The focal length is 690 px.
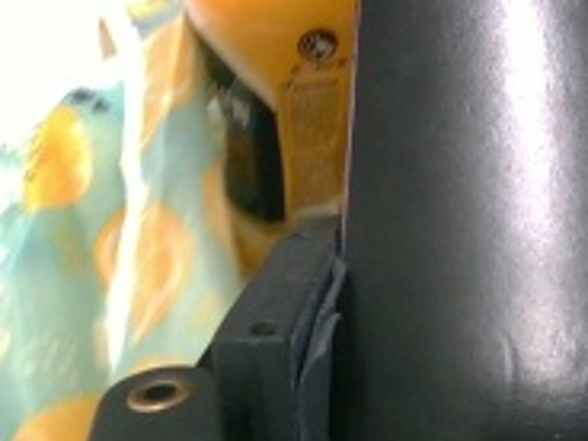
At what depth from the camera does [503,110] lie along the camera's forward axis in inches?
3.48

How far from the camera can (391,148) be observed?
9.1 centimetres

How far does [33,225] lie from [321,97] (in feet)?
0.271

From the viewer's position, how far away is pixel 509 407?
0.244 feet

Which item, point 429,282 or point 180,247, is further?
point 180,247

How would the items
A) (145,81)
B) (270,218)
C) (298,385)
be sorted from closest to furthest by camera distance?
(298,385), (145,81), (270,218)

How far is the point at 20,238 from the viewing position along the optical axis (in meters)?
0.195

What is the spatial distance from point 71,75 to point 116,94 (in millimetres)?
151

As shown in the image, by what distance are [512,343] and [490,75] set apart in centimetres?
3.7

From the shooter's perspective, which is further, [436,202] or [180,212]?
[180,212]

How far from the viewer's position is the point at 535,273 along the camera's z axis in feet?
0.261

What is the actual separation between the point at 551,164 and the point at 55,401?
135mm

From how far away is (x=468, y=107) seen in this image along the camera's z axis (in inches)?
3.54

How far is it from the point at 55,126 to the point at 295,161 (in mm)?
68

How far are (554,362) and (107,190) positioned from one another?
151mm

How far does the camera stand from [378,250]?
0.285 feet

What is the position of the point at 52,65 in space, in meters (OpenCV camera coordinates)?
(-0.111, -0.073, 0.359)

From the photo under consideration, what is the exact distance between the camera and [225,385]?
74mm

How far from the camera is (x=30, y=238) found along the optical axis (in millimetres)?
194

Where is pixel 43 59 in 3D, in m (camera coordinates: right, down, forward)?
(-0.116, -0.077, 0.362)

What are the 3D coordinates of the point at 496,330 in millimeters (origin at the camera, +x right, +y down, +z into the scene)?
(24, 13, 78)

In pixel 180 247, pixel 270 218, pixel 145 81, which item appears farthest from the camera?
pixel 270 218

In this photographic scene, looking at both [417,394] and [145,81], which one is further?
[145,81]
